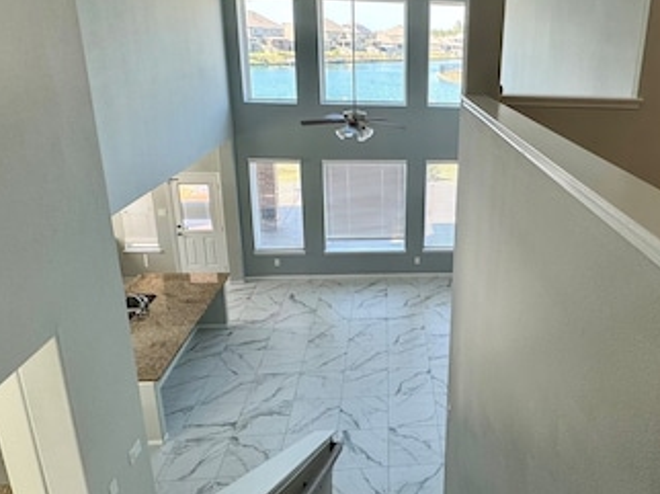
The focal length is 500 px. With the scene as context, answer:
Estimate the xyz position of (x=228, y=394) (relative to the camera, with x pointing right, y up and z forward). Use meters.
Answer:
(-1.10, -1.76, 6.83)

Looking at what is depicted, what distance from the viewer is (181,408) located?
6.73m

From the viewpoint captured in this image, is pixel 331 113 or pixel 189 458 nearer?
pixel 189 458

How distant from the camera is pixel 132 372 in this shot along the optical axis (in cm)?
396

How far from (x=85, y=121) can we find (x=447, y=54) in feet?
20.5

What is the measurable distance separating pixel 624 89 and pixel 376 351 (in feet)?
16.5

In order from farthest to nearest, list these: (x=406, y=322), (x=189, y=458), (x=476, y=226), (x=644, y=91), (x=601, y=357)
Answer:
(x=406, y=322) > (x=189, y=458) > (x=644, y=91) > (x=476, y=226) > (x=601, y=357)

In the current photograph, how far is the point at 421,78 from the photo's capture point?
8.04 meters

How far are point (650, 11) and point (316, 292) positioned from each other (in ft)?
22.8

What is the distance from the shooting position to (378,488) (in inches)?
207

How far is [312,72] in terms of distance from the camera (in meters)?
8.30

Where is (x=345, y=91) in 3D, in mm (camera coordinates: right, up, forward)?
(342, 2649, 8419)

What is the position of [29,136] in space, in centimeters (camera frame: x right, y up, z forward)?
(-135, 55, 276)

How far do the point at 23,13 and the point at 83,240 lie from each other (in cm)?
121

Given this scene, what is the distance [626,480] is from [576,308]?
40 centimetres

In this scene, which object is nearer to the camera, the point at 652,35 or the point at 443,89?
the point at 652,35

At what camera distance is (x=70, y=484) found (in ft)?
11.1

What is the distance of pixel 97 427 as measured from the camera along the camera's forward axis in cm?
346

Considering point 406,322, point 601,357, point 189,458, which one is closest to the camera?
point 601,357

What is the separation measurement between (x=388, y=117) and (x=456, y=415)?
5971 mm

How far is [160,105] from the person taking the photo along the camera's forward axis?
579cm

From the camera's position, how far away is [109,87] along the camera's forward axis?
4.59 m

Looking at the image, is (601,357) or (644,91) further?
(644,91)
